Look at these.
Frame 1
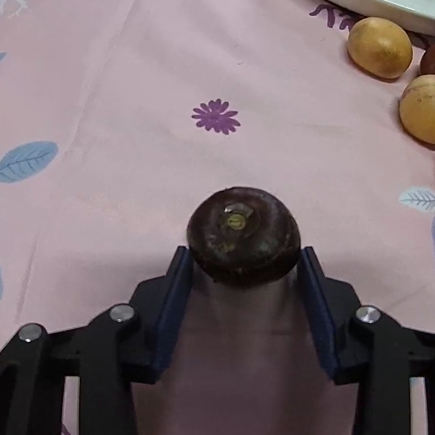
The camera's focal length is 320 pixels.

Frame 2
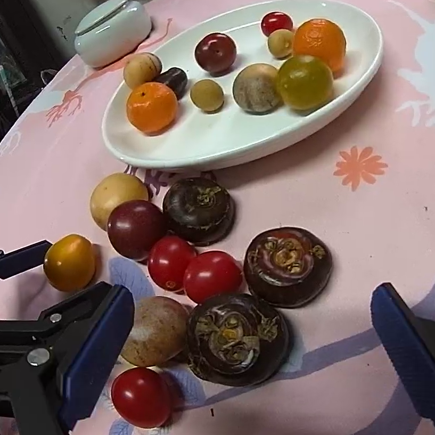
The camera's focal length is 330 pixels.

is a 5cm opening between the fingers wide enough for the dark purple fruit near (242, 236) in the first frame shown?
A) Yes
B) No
A
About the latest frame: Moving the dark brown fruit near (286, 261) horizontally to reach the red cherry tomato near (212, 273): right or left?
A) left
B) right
A
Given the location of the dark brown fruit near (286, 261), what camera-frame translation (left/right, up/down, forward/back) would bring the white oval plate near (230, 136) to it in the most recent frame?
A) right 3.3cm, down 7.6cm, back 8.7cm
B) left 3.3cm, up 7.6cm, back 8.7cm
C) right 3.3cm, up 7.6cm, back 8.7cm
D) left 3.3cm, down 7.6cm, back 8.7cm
A
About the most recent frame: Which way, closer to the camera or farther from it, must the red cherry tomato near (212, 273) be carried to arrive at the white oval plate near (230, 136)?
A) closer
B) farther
B
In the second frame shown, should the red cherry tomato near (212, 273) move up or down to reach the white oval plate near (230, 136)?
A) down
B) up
B
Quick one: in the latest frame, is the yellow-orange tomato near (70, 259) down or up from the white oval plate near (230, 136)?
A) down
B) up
A
